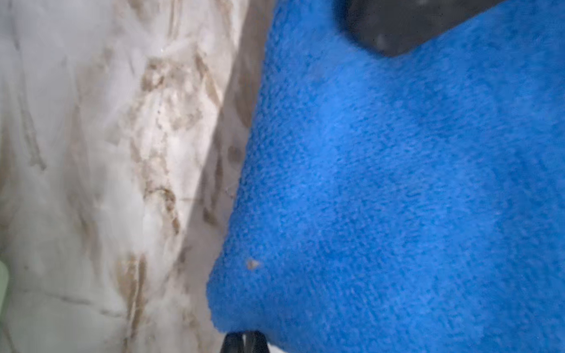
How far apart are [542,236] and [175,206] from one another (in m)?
0.106

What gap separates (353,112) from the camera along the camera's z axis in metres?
0.082

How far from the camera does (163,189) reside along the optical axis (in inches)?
3.64

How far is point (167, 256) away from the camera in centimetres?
9.5

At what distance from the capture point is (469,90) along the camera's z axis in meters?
0.082

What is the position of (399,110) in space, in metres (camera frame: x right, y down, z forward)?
(0.031, -0.017, 0.083)

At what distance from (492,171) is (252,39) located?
0.077 meters

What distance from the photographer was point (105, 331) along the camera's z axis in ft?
0.317

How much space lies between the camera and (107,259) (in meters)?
0.094

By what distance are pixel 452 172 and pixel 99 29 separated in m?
0.115

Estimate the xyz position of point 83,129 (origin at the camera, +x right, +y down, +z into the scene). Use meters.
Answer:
(-0.069, -0.015, 0.089)

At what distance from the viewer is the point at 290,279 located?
0.084 metres

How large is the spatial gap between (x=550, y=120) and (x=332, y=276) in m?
0.069

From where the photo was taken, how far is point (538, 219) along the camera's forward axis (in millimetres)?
84

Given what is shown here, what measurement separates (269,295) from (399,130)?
0.190ft

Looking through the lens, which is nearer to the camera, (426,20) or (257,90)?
(426,20)

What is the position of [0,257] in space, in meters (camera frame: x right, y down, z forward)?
(-0.106, 0.029, 0.091)

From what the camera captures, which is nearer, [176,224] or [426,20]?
[426,20]

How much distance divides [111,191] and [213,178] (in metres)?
0.037

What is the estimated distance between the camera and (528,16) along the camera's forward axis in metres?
0.080
